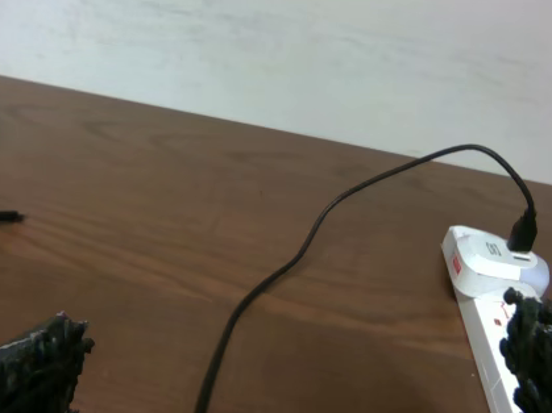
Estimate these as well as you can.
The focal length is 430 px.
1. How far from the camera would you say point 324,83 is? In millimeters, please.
577 millimeters.
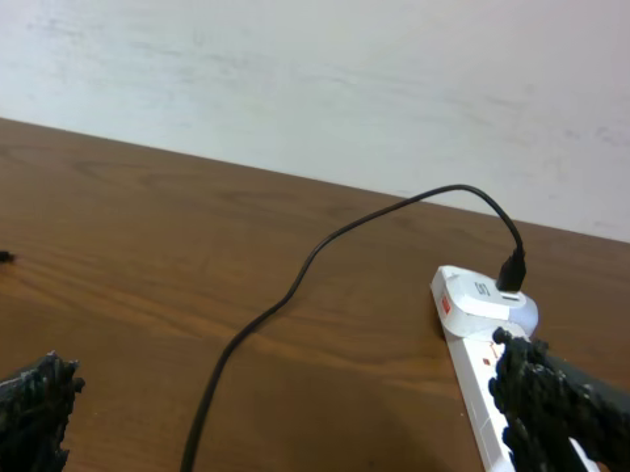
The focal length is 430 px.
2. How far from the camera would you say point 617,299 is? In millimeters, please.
493 millimeters.
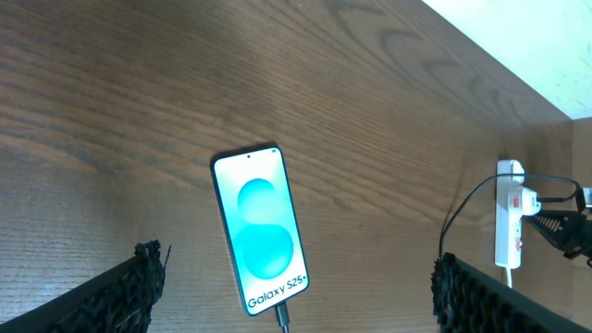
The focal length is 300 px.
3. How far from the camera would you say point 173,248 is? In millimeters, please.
259 millimeters.
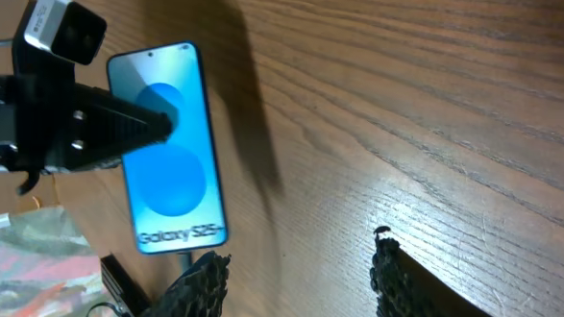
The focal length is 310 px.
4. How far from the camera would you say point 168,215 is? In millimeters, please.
240 millimeters.
